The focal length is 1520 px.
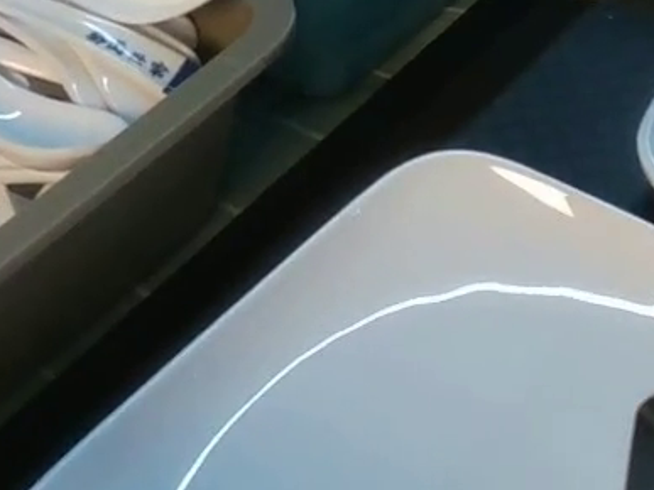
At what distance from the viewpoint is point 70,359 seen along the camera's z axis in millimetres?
502

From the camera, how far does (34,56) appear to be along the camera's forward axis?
502 mm

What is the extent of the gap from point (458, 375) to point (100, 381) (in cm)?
11.3

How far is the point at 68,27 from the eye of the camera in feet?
1.62

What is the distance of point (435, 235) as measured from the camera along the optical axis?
51.3cm

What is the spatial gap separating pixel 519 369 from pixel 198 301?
10.8cm

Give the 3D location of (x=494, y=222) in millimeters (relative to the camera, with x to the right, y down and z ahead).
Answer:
(55, -8, 516)

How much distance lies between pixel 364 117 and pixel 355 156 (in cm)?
1.6

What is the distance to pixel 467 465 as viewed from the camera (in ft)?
1.51

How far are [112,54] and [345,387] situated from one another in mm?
130

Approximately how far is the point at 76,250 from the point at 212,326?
0.170ft

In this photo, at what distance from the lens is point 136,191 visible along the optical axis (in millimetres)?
472

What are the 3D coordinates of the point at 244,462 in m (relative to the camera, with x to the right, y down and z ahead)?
(-0.025, 0.064, 0.459)

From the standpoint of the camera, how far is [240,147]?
578mm

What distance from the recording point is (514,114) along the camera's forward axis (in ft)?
1.91

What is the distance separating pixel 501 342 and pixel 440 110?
0.410ft

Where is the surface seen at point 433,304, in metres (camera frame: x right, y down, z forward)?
(0.034, 0.019, 0.501)

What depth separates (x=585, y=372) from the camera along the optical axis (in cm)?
48.4
